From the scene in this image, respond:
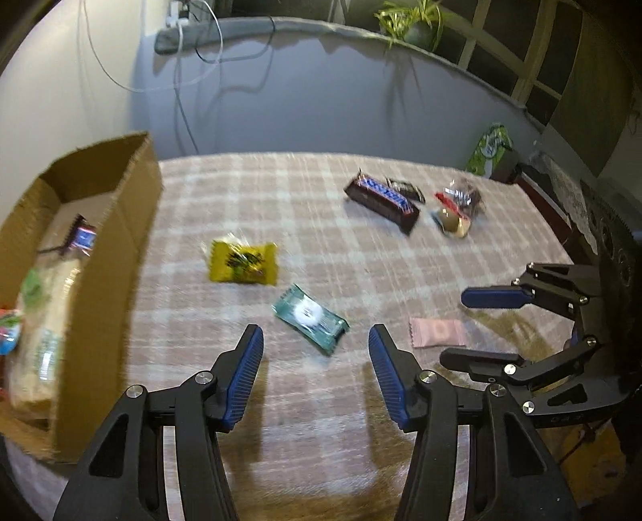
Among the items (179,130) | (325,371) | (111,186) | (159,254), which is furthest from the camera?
(179,130)

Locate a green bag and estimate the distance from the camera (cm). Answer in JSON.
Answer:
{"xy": [492, 149], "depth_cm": 66.6}

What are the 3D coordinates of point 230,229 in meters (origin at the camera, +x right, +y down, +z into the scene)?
(-0.069, -0.030, 0.191)

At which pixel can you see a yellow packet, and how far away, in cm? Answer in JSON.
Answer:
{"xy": [244, 262], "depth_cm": 16.1}

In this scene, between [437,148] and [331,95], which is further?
[437,148]

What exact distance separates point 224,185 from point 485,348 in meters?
0.28

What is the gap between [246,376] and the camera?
0.09 meters

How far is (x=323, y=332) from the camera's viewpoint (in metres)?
0.15

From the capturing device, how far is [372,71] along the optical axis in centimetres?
51.2

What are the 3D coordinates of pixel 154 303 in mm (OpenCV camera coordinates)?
(-111, 26, 142)

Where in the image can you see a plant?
(413,19)

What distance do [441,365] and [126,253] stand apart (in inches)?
8.86

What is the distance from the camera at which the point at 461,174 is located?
1.107 feet

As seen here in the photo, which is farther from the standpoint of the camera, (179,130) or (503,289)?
(179,130)

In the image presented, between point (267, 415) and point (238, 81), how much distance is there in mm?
685

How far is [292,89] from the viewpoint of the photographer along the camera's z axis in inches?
20.86

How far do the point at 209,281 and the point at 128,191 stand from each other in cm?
9.0

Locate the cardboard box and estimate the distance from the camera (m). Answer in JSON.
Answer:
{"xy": [116, 256], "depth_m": 0.118}

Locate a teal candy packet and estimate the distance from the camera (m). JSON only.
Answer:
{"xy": [308, 318], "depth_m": 0.152}

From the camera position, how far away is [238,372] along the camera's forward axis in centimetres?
8.0

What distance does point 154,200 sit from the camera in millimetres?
186

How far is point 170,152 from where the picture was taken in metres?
0.59
